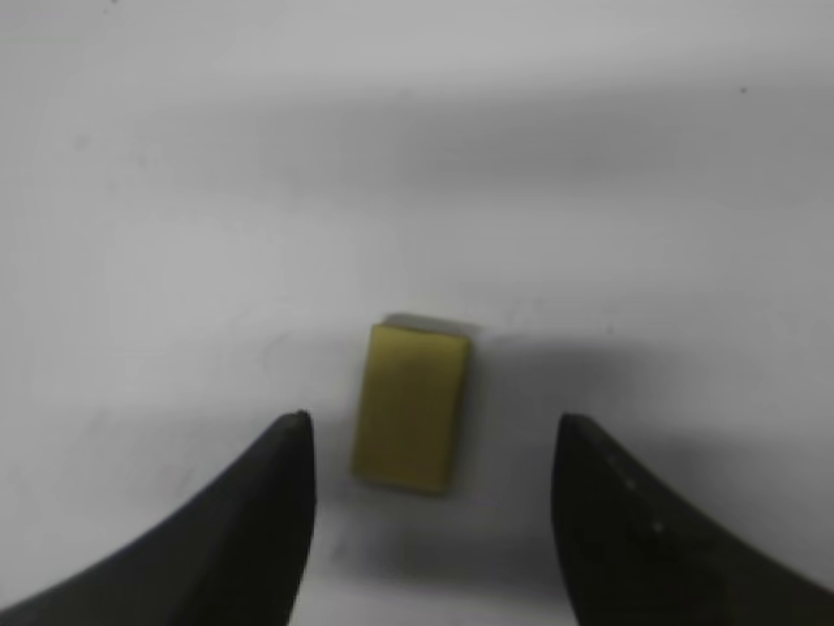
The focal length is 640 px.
To be level with the eraser at pixel [411, 407], the gripper must still advance 1.5 centimetres.
For the TCP to aim directly at the eraser at pixel [411, 407], the required in-plane correction is 0.4 centimetres to the left and 0.2 centimetres up.
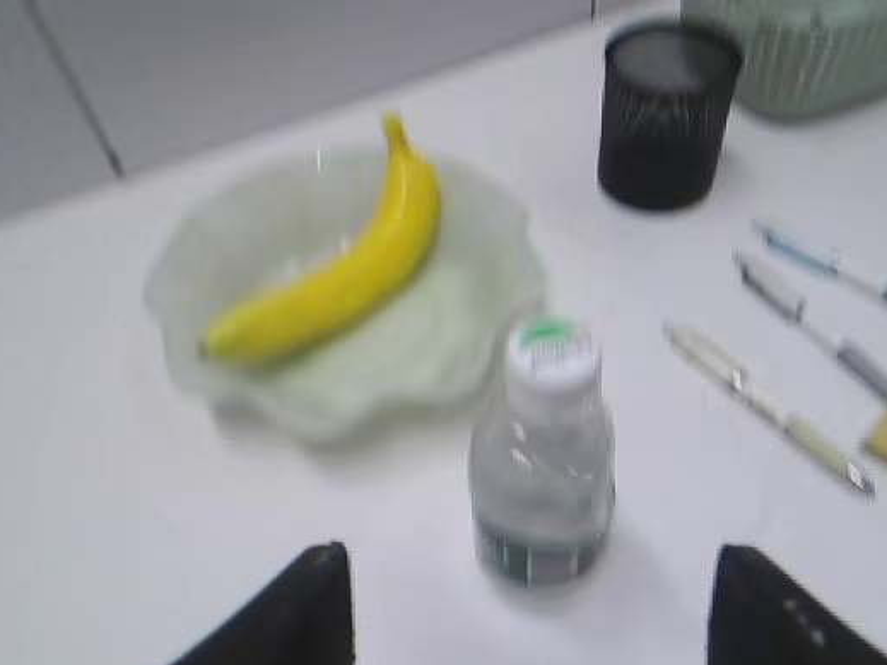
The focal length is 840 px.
To be level with the bottle at pixel [544, 455], the gripper must still advance 16.4 centimetres.
